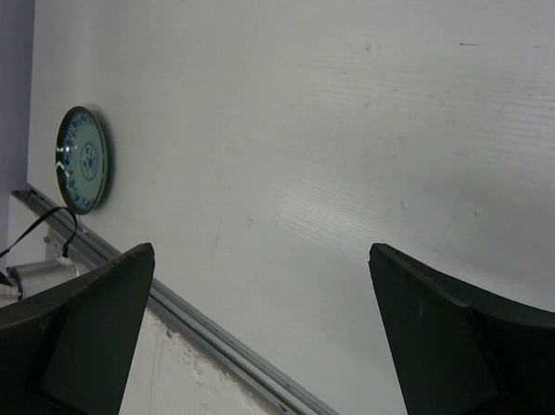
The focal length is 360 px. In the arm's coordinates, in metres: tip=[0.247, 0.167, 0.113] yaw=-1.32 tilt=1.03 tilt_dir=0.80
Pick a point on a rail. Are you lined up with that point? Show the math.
Rail: pixel (195, 328)
Where the gripper would land if lowered vertically: (381, 227)
Error right in the picture ≈ -0.199 m
Error up in the picture ≈ -0.118 m
Picture right, in the arm's axes = (cos(yaw), sin(yaw)) = (cos(-1.32), sin(-1.32)) = (0.248, -0.969)
Picture up, in the arm's axes = (-sin(yaw), cos(yaw)) = (0.969, 0.248)
Move = error right * picture right + error up * picture up = -0.199 * (0.248, -0.969) + (-0.118) * (0.969, 0.248) = (-0.164, 0.164) m
Target = tip + move = (0.247, 0.167) + (-0.164, 0.164) = (0.083, 0.331) m
Distance to move = sqrt((-0.164)^2 + 0.164^2) = 0.232 m
Lined up (within 0.02 m)? 0.232 >= 0.02, so no
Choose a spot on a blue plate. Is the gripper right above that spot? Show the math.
Blue plate: pixel (84, 160)
Where the gripper would land if lowered vertically: (381, 227)
Error right in the picture ≈ -0.421 m
Error up in the picture ≈ 0.069 m
Picture right, in the arm's axes = (cos(yaw), sin(yaw)) = (cos(-1.32), sin(-1.32)) = (0.248, -0.969)
Picture up, in the arm's axes = (-sin(yaw), cos(yaw)) = (0.969, 0.248)
Move = error right * picture right + error up * picture up = -0.421 * (0.248, -0.969) + 0.069 * (0.969, 0.248) = (-0.038, 0.425) m
Target = tip + move = (0.247, 0.167) + (-0.038, 0.425) = (0.209, 0.592) m
Distance to move = sqrt((-0.038)^2 + 0.425^2) = 0.427 m
Lined up (within 0.02 m)? 0.427 >= 0.02, so no
